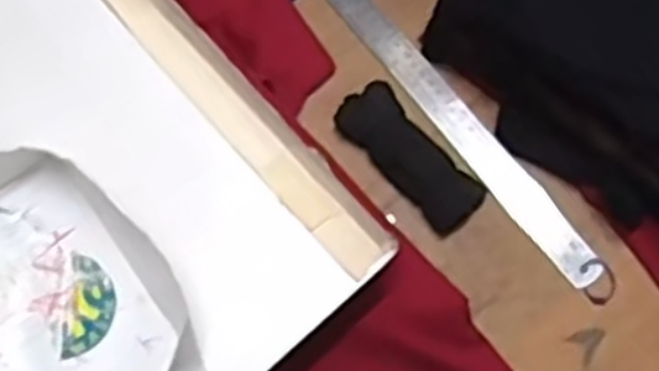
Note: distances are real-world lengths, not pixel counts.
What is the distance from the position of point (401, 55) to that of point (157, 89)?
24.3cm

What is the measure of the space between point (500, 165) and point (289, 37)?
0.20m

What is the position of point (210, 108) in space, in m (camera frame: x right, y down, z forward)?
(-0.071, -0.047, 0.591)

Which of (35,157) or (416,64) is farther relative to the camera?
(416,64)

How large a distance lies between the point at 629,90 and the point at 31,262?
0.41m

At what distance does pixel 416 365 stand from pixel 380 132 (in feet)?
0.63

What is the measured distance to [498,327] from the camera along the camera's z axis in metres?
0.71

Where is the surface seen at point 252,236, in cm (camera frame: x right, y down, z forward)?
(-4.5, 3.0, 57.3)

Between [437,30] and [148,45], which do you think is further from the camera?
[437,30]

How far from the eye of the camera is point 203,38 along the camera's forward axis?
24.35 inches

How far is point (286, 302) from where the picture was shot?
56.0 centimetres

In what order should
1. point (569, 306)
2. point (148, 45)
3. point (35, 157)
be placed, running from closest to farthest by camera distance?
point (35, 157)
point (148, 45)
point (569, 306)

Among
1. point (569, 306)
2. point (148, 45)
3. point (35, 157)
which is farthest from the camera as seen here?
point (569, 306)

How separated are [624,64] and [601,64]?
16 millimetres

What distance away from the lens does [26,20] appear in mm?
615

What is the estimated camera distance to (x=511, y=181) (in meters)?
0.73

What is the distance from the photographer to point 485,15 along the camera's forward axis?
712 millimetres

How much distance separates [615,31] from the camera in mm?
666

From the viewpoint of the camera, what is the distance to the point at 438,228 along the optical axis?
0.72 m

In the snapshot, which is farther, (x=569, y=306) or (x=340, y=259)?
(x=569, y=306)

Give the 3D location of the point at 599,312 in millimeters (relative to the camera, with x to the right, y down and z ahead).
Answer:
(202, 95, 709)

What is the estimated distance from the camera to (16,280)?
0.56 m

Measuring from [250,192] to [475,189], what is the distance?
0.21 m
